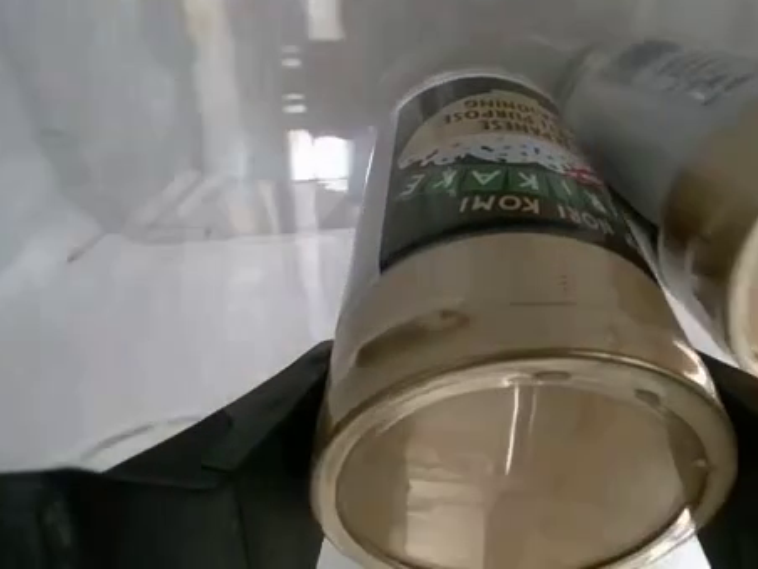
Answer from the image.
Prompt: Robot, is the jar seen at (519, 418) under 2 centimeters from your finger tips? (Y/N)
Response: N

